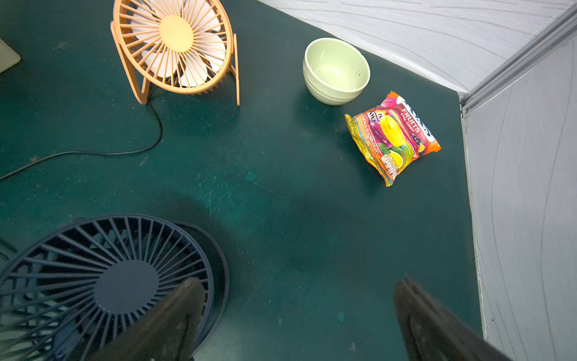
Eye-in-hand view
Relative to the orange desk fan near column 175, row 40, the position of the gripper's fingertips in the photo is lower.
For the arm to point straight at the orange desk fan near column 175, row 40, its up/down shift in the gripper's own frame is 0.117 m up.
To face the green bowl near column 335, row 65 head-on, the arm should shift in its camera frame up.
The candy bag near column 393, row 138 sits 0.309 m from the gripper's fingertips.
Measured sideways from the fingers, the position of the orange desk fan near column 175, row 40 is 0.157 m left.
